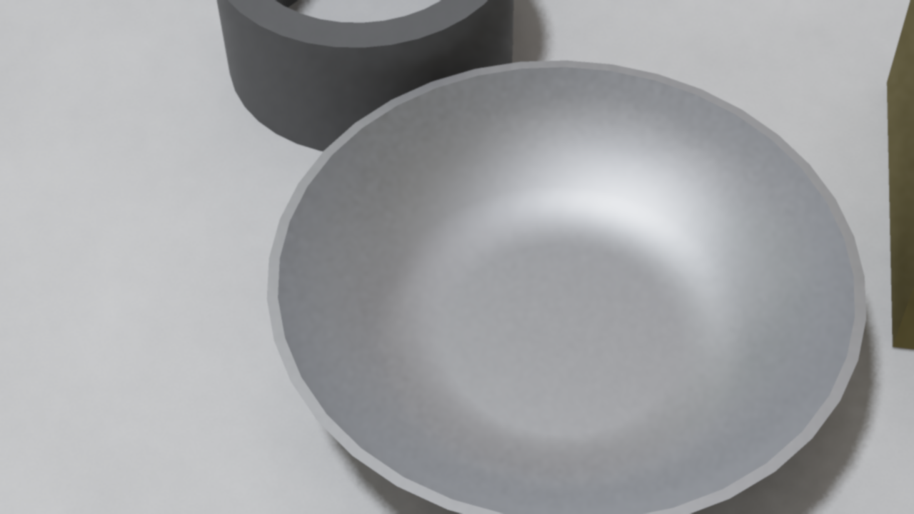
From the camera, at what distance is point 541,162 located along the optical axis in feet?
1.57

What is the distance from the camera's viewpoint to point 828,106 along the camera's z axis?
511mm

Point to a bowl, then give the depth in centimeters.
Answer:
(566, 293), 45.8 centimeters

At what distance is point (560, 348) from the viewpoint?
0.45m

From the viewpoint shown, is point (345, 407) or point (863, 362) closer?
point (345, 407)

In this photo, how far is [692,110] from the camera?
467mm

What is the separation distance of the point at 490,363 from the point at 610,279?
0.156 ft

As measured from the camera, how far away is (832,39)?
1.744ft

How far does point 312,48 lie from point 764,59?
16.1 centimetres

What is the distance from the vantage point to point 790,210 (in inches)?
17.65

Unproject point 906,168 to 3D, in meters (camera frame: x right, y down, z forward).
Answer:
(0.135, -0.027, 0.459)

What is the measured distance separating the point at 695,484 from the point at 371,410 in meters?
0.09

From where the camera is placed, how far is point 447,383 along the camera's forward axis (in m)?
0.44

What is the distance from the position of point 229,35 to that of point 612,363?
0.538ft

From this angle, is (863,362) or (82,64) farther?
(82,64)

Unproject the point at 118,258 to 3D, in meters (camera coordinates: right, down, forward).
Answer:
(-0.105, 0.000, 0.474)

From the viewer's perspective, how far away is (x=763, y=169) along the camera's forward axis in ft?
1.50

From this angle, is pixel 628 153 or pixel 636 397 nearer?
pixel 636 397
